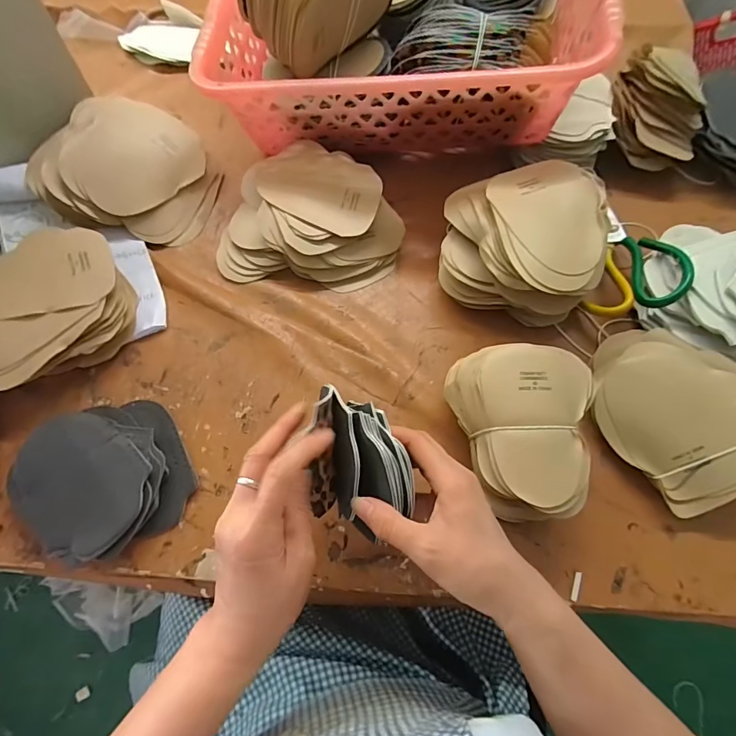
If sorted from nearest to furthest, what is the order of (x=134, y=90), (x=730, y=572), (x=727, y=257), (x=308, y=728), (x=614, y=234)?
(x=308, y=728) → (x=730, y=572) → (x=727, y=257) → (x=614, y=234) → (x=134, y=90)

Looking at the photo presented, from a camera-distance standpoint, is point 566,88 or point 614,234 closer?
point 566,88

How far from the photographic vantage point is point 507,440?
35.3cm

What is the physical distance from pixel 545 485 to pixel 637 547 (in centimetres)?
13.5

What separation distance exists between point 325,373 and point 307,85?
29.0 centimetres

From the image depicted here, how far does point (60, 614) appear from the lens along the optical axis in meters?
0.919

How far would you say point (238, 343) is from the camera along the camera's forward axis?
17.57 inches

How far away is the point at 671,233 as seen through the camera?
1.573 ft

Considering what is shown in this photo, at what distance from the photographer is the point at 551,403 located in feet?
1.166

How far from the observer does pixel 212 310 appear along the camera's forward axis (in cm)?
45.7

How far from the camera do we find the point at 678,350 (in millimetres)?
415

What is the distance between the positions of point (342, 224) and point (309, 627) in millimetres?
410

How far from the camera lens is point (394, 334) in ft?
1.512

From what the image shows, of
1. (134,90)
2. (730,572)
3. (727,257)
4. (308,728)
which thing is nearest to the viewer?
(308,728)

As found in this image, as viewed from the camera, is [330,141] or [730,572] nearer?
[730,572]

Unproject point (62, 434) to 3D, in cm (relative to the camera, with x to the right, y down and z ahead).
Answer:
(-27.2, 5.9, 38.0)

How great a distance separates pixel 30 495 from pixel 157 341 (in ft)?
0.570

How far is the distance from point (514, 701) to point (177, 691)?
0.973ft

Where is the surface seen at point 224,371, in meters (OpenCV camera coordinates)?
(-0.147, 0.003, 0.437)

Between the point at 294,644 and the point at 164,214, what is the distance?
1.550ft

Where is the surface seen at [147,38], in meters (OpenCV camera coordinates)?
(-0.306, -0.455, 0.596)

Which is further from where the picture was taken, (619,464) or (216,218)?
(216,218)

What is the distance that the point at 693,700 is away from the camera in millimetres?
913
